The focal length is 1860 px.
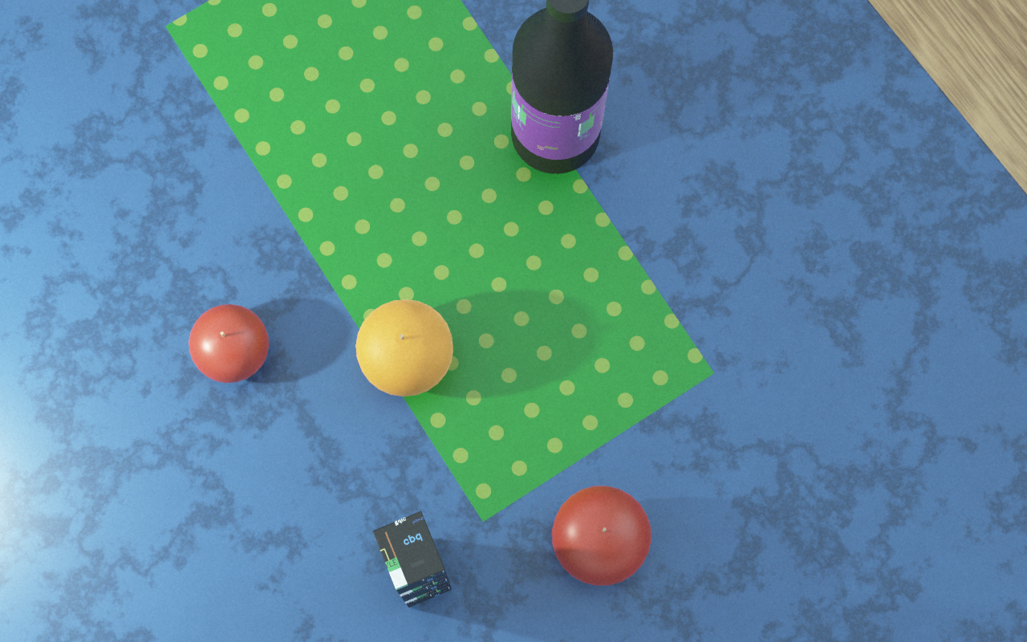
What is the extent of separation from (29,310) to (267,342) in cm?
20.8

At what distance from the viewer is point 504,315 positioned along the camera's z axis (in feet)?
5.066

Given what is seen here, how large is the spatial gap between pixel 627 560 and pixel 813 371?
23.6 centimetres

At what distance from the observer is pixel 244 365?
1.486m

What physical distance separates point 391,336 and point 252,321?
117 millimetres

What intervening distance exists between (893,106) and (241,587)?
67.8 centimetres

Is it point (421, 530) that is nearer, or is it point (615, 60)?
point (421, 530)

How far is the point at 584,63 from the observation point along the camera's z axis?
4.476 ft

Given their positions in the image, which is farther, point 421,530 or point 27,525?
point 27,525

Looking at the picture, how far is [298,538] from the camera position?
4.932 feet

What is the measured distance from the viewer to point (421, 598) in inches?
57.34

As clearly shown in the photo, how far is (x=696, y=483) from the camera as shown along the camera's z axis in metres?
1.515

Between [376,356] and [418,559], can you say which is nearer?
[418,559]

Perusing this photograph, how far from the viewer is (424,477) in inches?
59.63

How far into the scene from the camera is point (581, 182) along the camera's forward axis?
157.0 centimetres

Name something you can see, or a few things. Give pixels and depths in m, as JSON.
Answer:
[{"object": "bottle", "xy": [559, 86], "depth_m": 1.377}]

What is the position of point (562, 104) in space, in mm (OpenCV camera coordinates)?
(37, -163, 1399)

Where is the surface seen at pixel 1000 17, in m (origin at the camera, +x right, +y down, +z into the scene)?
(0.660, -0.412, 2.523)
